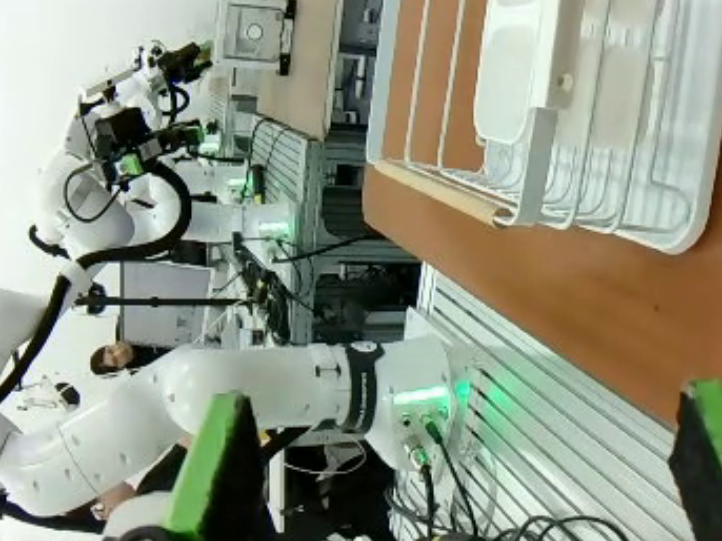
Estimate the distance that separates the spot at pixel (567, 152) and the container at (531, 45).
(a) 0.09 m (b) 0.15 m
(a)

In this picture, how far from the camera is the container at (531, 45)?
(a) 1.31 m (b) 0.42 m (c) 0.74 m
(b)

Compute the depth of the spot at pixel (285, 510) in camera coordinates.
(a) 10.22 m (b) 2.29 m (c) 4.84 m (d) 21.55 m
(b)

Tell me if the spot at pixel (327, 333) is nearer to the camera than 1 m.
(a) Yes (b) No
(b)

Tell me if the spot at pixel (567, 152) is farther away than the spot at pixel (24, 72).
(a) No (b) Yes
(a)

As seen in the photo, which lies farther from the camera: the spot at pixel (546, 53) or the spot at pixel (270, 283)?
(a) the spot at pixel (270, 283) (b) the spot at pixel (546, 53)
(a)

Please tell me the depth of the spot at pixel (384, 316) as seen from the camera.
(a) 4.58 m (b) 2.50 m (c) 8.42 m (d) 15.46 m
(b)

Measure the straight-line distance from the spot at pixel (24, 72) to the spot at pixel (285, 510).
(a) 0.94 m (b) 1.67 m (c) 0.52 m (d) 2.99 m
(d)

